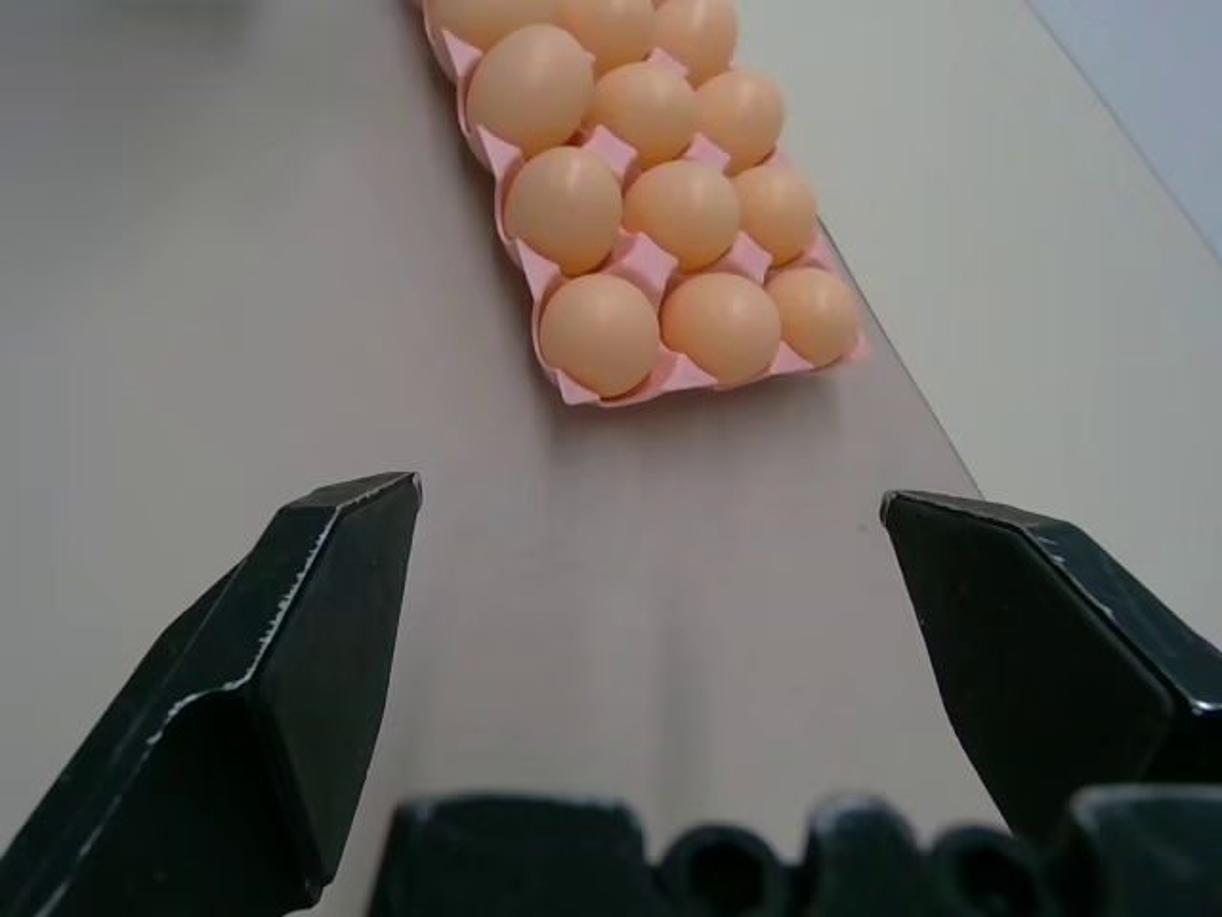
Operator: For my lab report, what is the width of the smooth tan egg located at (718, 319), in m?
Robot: About 0.040 m.
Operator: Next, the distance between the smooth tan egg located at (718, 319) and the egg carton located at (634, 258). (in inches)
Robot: Around 1.4 in.
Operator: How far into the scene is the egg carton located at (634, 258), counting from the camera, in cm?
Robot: About 25.9 cm.
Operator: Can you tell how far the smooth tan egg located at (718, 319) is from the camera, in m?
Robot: 0.255 m.
